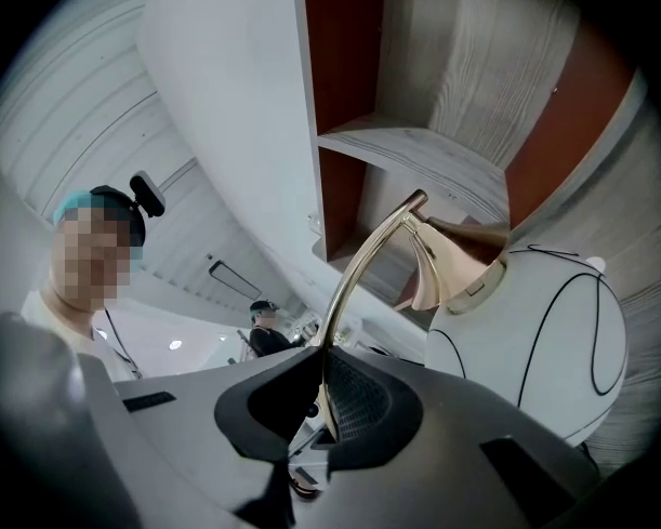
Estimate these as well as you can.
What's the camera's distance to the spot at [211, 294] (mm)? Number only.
1925
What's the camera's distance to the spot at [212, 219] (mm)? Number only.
1491
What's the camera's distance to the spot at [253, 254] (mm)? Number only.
2179
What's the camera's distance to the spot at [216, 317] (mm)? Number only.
1997
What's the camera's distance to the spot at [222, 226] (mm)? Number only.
1624
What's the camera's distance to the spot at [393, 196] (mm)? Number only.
333
